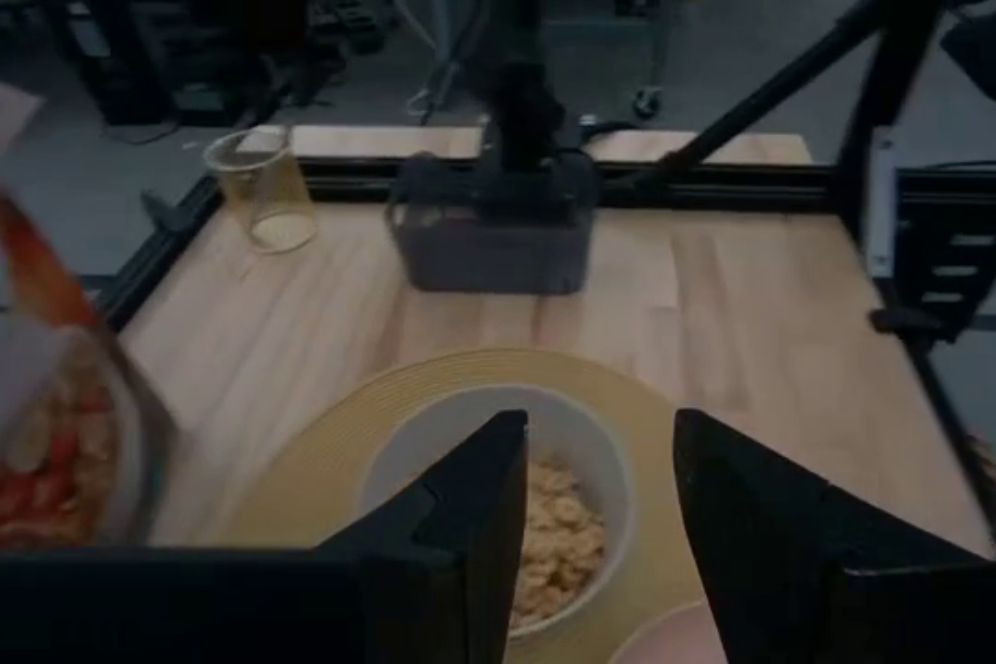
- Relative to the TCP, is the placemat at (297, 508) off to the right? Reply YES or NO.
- NO.
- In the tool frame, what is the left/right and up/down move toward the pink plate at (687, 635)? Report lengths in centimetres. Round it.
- Right 7 cm; down 24 cm.
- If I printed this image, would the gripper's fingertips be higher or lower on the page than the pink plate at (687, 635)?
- Higher.
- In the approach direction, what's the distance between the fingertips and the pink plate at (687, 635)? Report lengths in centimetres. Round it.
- About 19 cm.
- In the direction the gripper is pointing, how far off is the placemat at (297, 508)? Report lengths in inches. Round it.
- About 10 in.
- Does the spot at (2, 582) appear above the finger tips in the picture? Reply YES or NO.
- NO.
